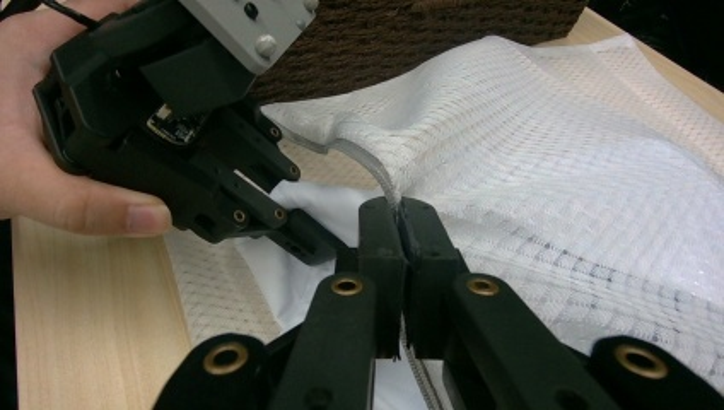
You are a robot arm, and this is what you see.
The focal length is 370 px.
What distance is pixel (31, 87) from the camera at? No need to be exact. 14 centimetres.
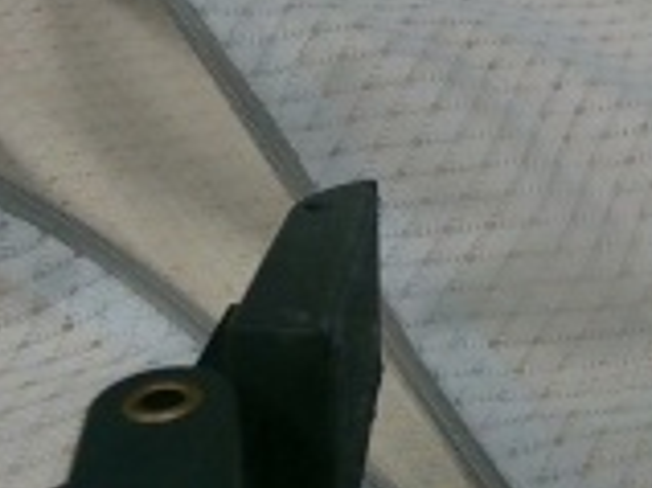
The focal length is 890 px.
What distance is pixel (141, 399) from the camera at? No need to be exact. 7 centimetres.
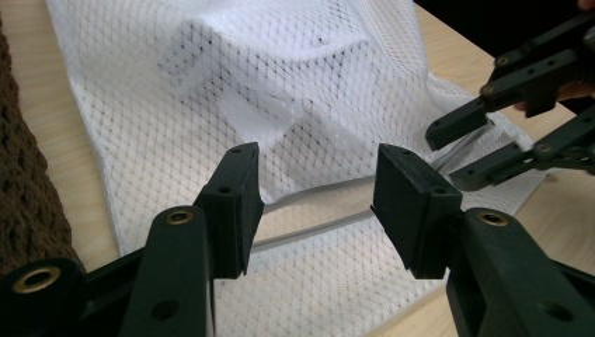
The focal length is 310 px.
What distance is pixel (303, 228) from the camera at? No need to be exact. 20 centimetres.
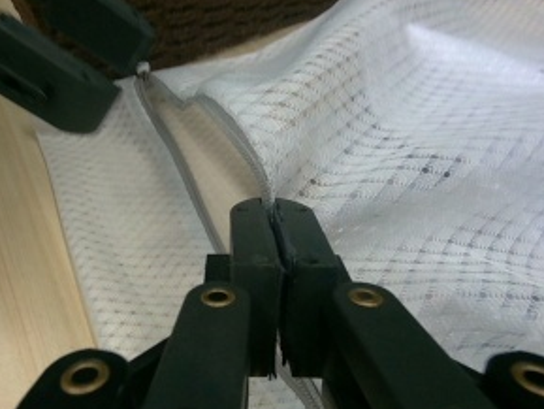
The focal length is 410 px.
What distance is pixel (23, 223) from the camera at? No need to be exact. 21 centimetres.
